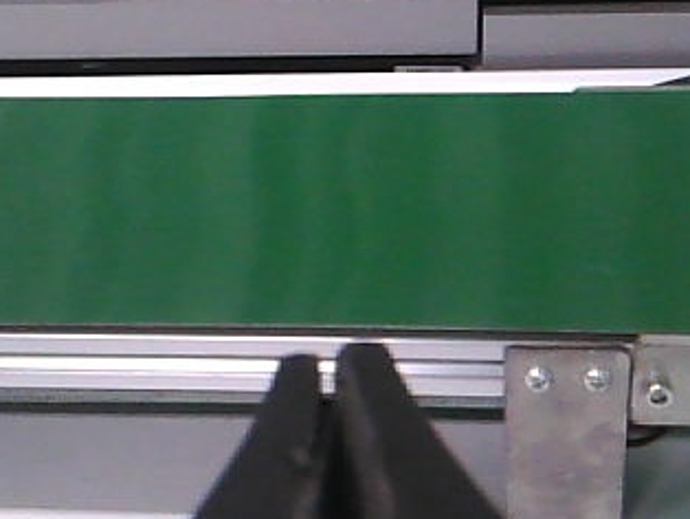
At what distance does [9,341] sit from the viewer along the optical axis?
12.52 inches

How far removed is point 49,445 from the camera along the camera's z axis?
37.7 cm

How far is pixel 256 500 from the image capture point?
0.086 m

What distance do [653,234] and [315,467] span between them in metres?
0.262

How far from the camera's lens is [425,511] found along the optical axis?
8.4 centimetres

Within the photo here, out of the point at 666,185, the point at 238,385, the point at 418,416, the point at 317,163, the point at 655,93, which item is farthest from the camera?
the point at 655,93

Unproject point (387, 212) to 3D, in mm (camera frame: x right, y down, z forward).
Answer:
(14, -15, 353)

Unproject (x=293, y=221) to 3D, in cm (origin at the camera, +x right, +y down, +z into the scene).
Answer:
(-1.7, -1.3, 35.2)

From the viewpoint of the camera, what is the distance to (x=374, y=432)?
3.76 inches

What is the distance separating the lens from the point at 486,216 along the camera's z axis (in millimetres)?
347

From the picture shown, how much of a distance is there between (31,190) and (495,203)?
16.3 cm

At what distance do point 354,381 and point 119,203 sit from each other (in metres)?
0.275

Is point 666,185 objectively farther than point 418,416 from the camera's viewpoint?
Yes

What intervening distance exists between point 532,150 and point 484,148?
0.67 inches

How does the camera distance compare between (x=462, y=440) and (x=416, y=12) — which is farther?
(x=416, y=12)

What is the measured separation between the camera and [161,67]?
613mm

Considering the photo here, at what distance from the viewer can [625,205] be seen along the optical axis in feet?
1.141

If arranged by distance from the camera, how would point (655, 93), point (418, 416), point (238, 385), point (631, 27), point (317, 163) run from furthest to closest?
point (631, 27), point (655, 93), point (317, 163), point (238, 385), point (418, 416)

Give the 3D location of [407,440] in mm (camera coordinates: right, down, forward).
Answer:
(5, 15, 94)

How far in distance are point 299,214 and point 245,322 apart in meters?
0.057

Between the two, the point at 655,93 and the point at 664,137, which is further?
the point at 655,93

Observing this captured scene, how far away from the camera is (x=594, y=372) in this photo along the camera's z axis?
0.972 ft

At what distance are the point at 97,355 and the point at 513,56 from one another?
345 mm
